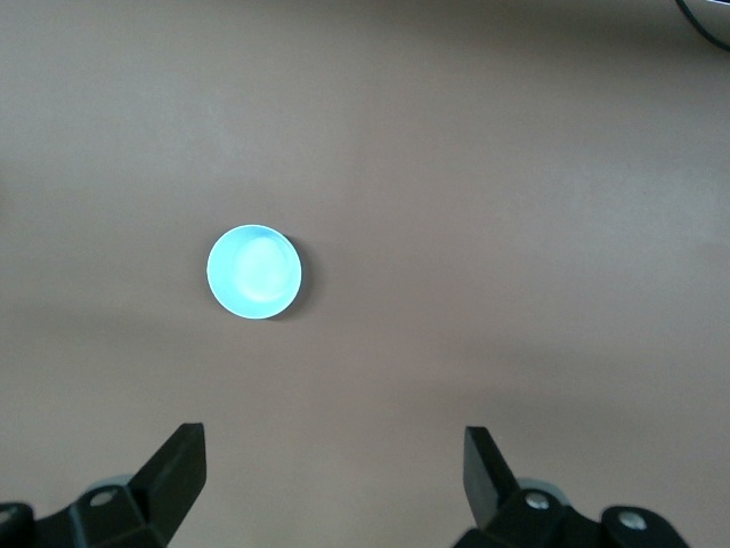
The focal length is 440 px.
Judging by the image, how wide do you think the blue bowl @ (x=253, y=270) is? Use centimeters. Close to 12.1 centimeters.
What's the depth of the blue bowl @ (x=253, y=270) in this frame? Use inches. Estimated at 23.4 inches.
